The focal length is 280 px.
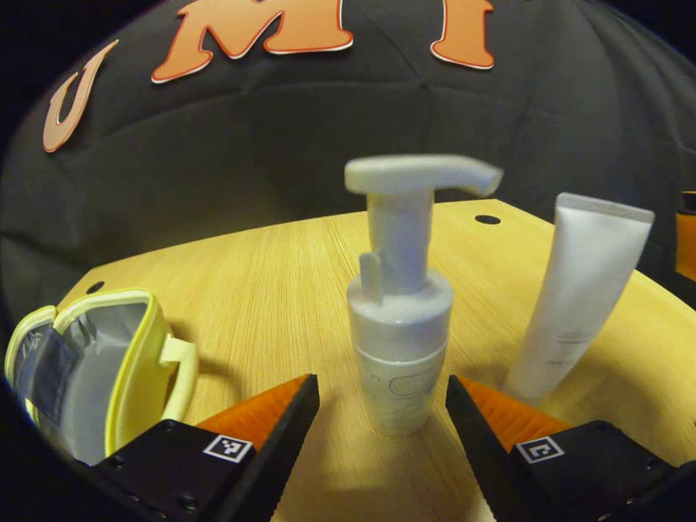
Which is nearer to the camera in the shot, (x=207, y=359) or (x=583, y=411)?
(x=583, y=411)

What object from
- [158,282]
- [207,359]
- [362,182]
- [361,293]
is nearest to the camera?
[362,182]

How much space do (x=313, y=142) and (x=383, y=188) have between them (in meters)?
0.471

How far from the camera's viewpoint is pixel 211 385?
0.711 feet

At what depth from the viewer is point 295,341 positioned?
0.263m

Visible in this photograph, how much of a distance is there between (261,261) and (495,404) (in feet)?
1.357

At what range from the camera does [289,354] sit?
0.248m

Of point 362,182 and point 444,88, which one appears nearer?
point 362,182

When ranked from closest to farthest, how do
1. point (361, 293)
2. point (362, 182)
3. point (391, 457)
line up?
point (362, 182), point (361, 293), point (391, 457)

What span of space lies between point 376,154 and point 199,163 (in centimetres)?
36.4

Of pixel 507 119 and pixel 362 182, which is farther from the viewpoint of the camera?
pixel 507 119

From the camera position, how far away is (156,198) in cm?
45.7

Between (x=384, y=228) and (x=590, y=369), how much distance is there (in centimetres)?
27.3

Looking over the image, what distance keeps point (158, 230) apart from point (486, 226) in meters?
0.706

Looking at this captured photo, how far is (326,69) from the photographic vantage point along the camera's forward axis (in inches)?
14.85

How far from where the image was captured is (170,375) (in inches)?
7.86

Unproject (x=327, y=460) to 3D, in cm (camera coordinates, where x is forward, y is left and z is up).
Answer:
(14.3, 2.1, -16.0)

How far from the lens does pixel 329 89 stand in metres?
0.407

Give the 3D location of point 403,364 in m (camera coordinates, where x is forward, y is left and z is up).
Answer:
(0.103, -0.022, -0.049)

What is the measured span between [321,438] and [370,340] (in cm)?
13.3

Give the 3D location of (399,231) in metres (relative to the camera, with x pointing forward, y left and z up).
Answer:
(0.084, -0.016, 0.011)

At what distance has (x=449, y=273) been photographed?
339 millimetres

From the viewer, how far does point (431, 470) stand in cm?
12.4
